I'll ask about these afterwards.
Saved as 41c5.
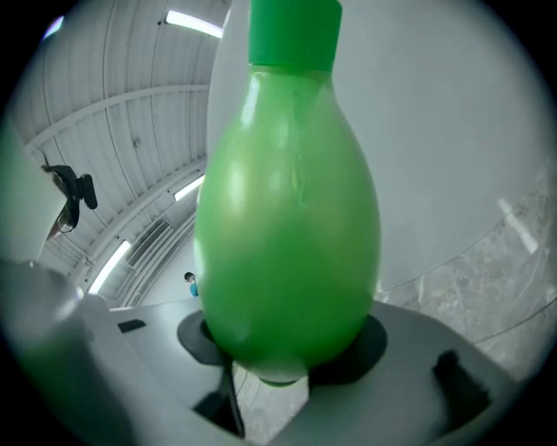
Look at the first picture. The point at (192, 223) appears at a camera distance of 11 feet.
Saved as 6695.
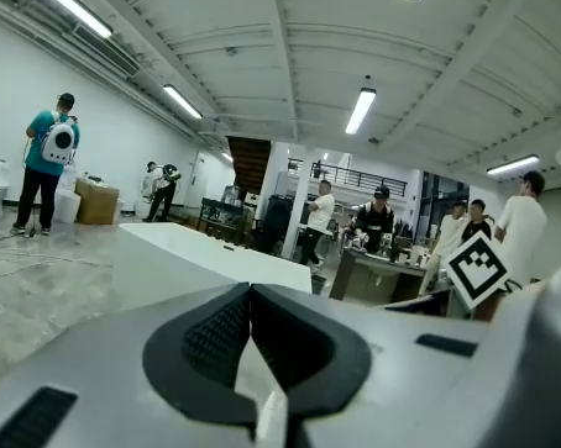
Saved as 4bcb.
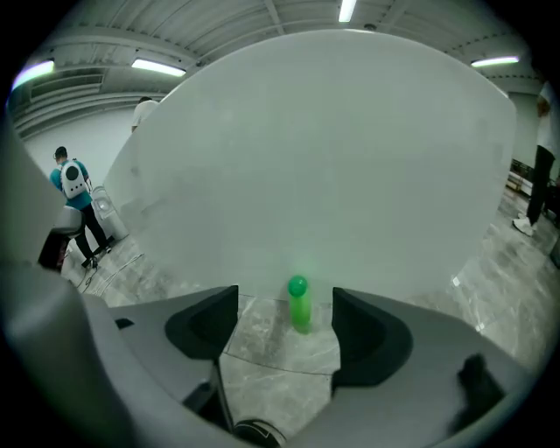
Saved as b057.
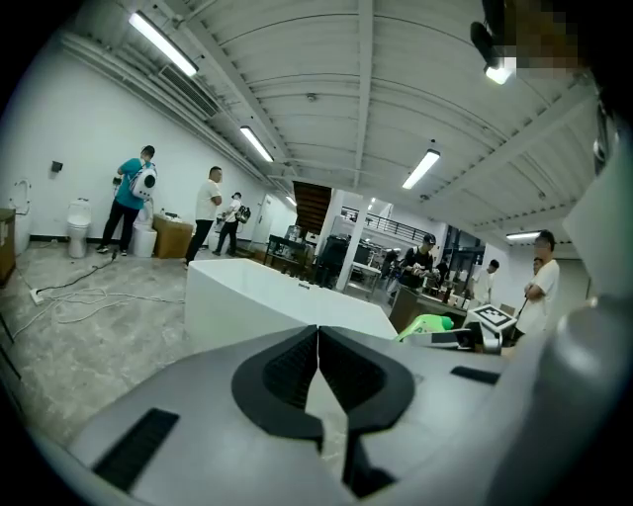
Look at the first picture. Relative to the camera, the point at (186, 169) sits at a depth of 8 feet.
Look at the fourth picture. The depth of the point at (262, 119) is 7 feet.
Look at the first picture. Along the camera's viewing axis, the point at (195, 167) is 9 feet out.
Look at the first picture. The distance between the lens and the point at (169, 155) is 7 feet.
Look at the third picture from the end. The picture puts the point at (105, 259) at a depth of 5 feet.
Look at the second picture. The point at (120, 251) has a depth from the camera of 4 feet.
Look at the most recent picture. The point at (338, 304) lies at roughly 4 feet from the camera.
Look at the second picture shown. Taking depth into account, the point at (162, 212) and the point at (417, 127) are 18 feet apart.
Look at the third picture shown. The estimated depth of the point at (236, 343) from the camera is 1 foot.
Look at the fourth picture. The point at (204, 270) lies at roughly 3 feet from the camera.
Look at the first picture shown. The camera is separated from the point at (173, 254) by 9 feet.
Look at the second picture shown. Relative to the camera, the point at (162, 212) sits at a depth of 13 feet.
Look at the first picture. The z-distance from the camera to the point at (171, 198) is 8 feet.
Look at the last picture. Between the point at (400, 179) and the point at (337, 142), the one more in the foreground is the point at (337, 142).
